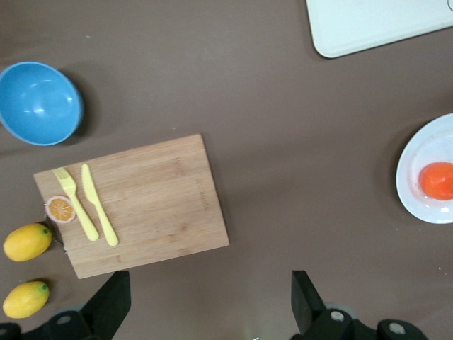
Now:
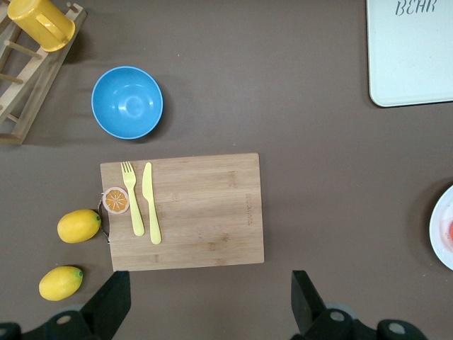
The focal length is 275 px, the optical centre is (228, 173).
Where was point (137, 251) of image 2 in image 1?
[97, 255]
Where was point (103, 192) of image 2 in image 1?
[45, 203]
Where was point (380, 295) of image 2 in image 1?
[354, 255]
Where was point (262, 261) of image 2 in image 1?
[227, 243]
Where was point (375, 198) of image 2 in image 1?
[336, 160]
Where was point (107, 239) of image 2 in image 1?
[64, 248]
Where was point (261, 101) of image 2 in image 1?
[193, 74]
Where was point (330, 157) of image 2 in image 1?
[280, 124]
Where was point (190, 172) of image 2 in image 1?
[132, 166]
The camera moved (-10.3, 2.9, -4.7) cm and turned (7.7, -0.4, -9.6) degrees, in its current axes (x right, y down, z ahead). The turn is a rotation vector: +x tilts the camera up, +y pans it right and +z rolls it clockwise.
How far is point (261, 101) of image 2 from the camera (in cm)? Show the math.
In image 1: (193, 74)
Lens distortion: small
With the camera's turn undone = (193, 74) rotated by (-7.7, 0.4, 9.6) degrees = (210, 110)
Disparity in x = 210 - 261 = -51 px
Pixels from centre = 210 - 228 = -18 px
Depth = (focal length × move right - pixels from centre × move ahead) / disparity = (275 × (-10.3) - (-18) × (-4.7)) / (-51) = (-2832.5 - 84.6) / (-51) = -2917.1 / (-51) = 57.2 cm
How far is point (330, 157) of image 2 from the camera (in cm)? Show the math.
In image 1: (280, 124)
Lens distortion: small
With the camera's turn undone = (280, 124) rotated by (-7.7, 0.4, 9.6) degrees = (286, 171)
Disparity in x = 286 - 330 = -44 px
Pixels from centre = 286 - 228 = 58 px
Depth = (focal length × move right - pixels from centre × move ahead) / disparity = (275 × (-10.3) - 58 × (-4.7)) / (-44) = (-2832.5 - (-272.6)) / (-44) = -2559.9 / (-44) = 58.2 cm
